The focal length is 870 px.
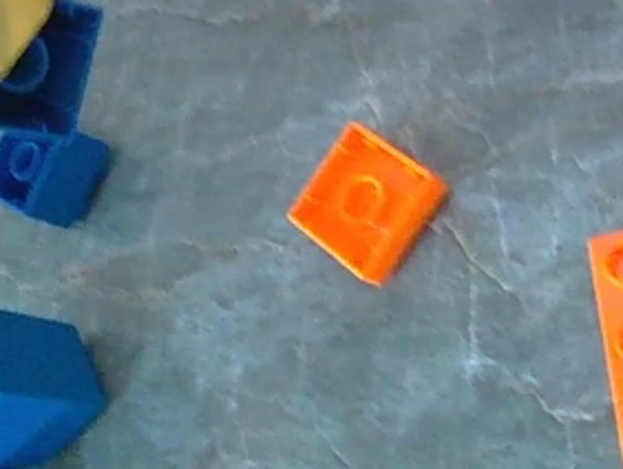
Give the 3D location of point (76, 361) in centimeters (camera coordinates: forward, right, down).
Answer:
(27.3, -7.1, 3.8)

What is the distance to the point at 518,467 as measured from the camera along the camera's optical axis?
197mm

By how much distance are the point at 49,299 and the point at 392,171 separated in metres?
0.141

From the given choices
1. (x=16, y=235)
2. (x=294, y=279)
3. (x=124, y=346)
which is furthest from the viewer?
(x=16, y=235)

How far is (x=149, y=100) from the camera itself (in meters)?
0.302

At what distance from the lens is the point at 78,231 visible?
305mm

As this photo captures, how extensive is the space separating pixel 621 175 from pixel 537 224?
2.3 cm

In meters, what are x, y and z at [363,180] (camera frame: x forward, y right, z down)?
(0.227, 0.014, -0.014)

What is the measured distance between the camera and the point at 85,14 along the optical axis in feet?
0.640

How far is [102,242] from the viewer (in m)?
0.296

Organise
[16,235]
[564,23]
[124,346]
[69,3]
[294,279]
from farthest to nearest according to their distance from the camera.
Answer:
[16,235] > [124,346] > [294,279] > [564,23] > [69,3]

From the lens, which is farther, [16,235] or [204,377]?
[16,235]

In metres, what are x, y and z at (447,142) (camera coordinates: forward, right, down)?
(0.229, 0.037, -0.025)

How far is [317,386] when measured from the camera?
0.765 ft

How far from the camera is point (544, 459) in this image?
19.4 centimetres

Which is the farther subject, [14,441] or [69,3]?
[14,441]

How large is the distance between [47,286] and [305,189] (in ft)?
0.354

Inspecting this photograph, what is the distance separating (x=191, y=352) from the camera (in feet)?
0.857

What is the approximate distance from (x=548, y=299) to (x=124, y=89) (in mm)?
177

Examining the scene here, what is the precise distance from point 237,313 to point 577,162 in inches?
4.21

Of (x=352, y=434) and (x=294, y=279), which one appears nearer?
(x=352, y=434)

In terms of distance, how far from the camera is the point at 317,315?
23.9 cm
